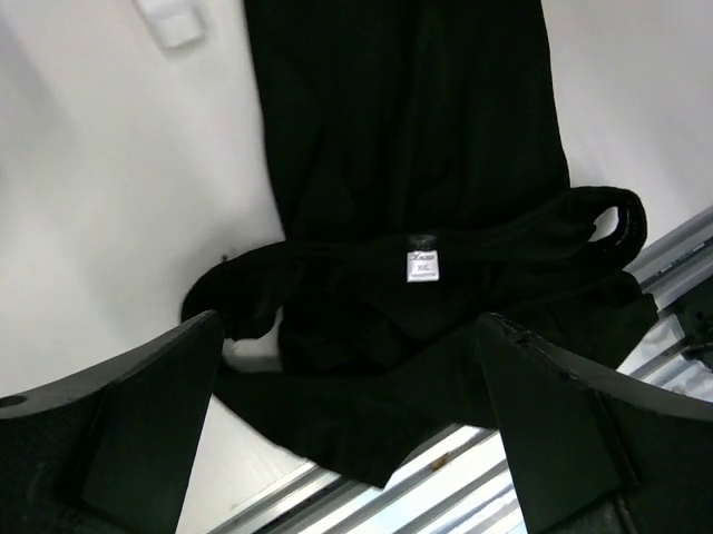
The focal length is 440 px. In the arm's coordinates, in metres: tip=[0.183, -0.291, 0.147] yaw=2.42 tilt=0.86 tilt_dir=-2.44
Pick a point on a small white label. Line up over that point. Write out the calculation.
Small white label: pixel (421, 261)
Spot straight below the gripper: (322, 298)
Error right in the image ≈ 0.061 m
Error up in the image ≈ 0.023 m
Image right, in the arm's axes = (cos(yaw), sin(yaw)) = (cos(2.42), sin(2.42)) = (-0.751, 0.661)
Image up, in the arm's axes = (-sin(yaw), cos(yaw)) = (-0.661, -0.751)
Move = error right × image right + error up × image up = 0.061 × (-0.751, 0.661) + 0.023 × (-0.661, -0.751) = (-0.061, 0.023) m
Target = tip + move = (0.183, -0.291) + (-0.061, 0.023) = (0.122, -0.268) m
Distance to move = √((-0.061)² + 0.023²) = 0.065 m
Lined up to begin with (within 0.02 m)? 0.065 ≥ 0.02, so no
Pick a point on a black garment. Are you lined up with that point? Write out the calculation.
Black garment: pixel (409, 110)
Spot straight below the gripper: (322, 298)
Error right in the image ≈ 0.053 m
Error up in the image ≈ 0.117 m
Image right, in the arm's axes = (cos(yaw), sin(yaw)) = (cos(2.42), sin(2.42)) = (-0.751, 0.661)
Image up, in the arm's axes = (-sin(yaw), cos(yaw)) = (-0.661, -0.751)
Move = error right × image right + error up × image up = 0.053 × (-0.751, 0.661) + 0.117 × (-0.661, -0.751) = (-0.117, -0.053) m
Target = tip + move = (0.183, -0.291) + (-0.117, -0.053) = (0.066, -0.344) m
Distance to move = √((-0.117)² + (-0.053)²) = 0.128 m
Lined up (within 0.02 m)? 0.128 ≥ 0.02, so no
